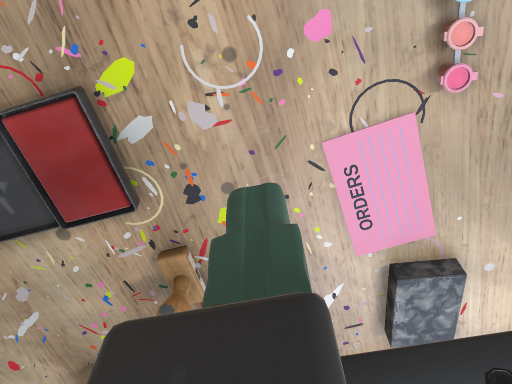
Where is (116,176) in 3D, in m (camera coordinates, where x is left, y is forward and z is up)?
(0.116, 0.338, 0.013)

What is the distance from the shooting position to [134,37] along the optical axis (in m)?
0.29

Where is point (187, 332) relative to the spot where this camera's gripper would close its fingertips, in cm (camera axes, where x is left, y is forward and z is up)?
(1.1, -10.5, -0.9)

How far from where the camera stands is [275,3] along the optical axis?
28.4 centimetres

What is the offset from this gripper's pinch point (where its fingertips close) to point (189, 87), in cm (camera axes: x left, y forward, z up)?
(5.3, 15.5, 8.9)

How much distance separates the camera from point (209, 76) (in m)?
0.31

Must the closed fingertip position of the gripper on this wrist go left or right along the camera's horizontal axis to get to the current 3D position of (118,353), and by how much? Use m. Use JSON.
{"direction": "left", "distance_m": 0.020}

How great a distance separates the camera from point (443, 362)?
0.07 metres

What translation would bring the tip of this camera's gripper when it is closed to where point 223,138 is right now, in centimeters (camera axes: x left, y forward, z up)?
(2.9, 17.6, 5.3)

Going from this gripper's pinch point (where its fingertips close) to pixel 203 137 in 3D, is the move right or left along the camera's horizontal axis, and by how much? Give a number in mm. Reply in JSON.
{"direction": "left", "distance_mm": 45}

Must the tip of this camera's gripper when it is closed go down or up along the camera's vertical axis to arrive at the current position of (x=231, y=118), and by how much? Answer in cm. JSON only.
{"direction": "up", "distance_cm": 6.8}

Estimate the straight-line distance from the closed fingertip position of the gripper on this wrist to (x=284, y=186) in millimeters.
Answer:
201

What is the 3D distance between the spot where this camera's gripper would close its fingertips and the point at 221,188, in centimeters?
20.3

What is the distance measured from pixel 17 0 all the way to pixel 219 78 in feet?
0.48

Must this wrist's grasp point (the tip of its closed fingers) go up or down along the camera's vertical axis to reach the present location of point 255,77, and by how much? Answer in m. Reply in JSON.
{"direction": "up", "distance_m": 0.096}

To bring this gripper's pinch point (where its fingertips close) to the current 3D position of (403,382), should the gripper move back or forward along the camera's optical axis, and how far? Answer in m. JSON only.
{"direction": "back", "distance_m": 0.094}

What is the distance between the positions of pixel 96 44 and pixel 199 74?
77mm

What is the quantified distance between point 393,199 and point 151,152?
0.702 ft

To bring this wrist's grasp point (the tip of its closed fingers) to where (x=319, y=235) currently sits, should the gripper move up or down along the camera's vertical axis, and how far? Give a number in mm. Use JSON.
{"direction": "down", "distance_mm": 32}

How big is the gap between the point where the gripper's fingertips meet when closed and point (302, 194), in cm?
20.7
